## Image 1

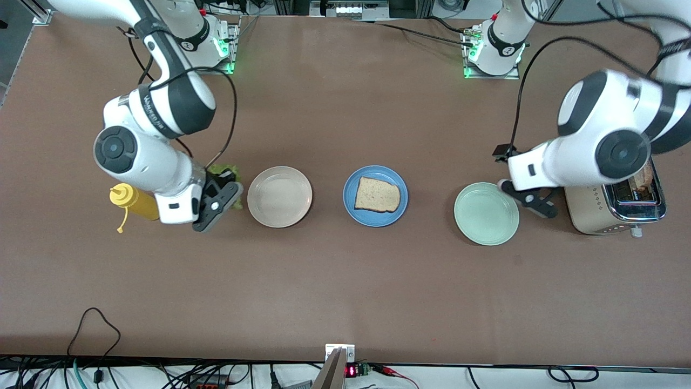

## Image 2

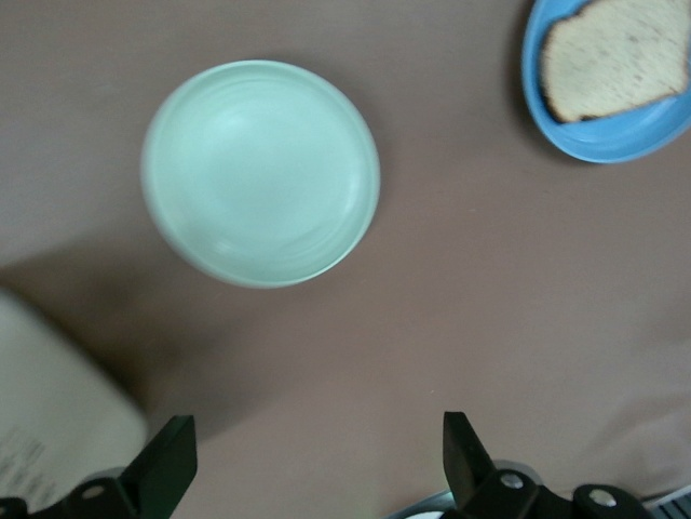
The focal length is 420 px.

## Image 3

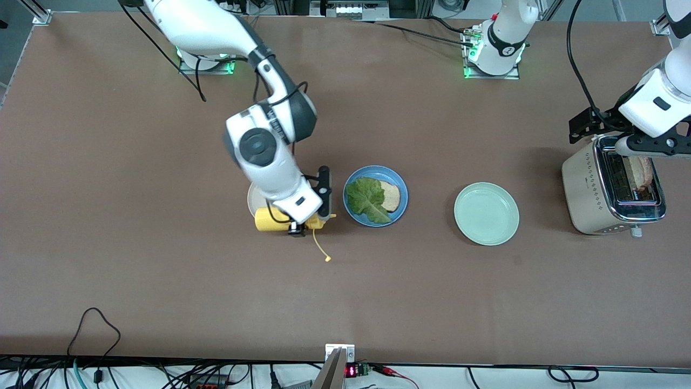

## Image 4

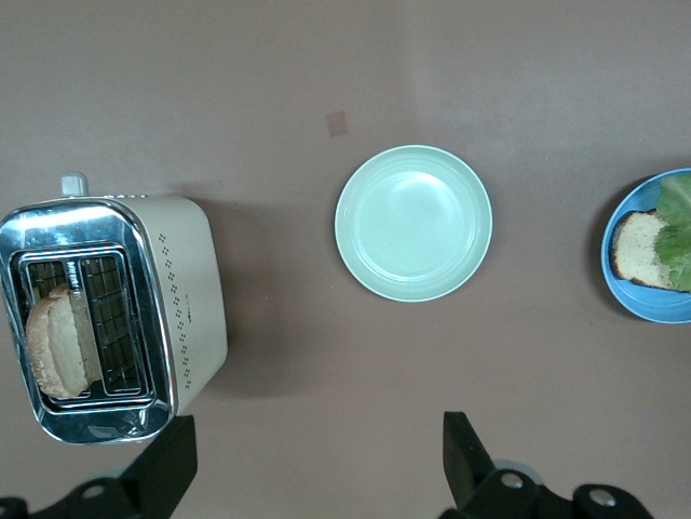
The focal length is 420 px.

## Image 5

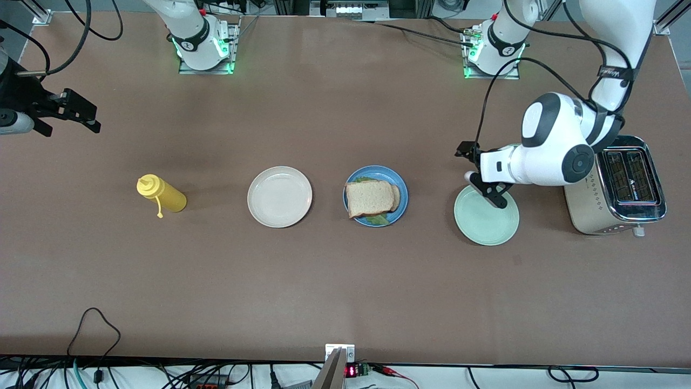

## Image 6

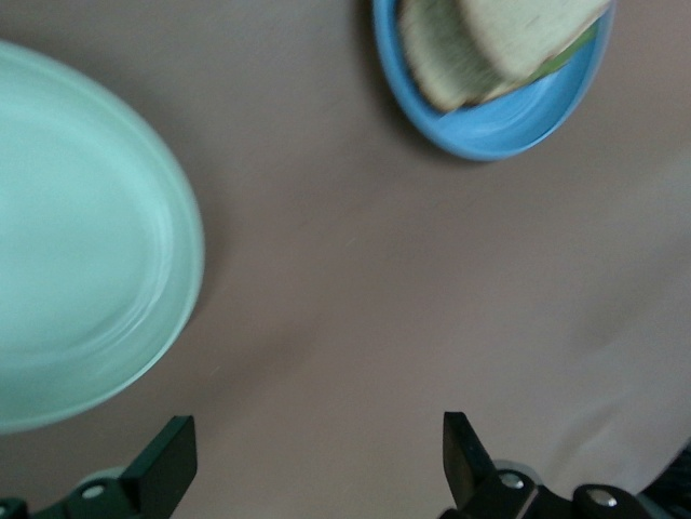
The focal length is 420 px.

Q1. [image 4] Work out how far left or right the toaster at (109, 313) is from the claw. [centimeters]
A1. left 23.5 centimeters

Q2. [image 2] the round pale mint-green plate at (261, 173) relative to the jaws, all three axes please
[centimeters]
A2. left 7.0 centimeters, up 12.5 centimeters, forward 22.8 centimeters

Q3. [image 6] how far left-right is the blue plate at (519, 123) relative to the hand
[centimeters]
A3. right 14.5 centimeters

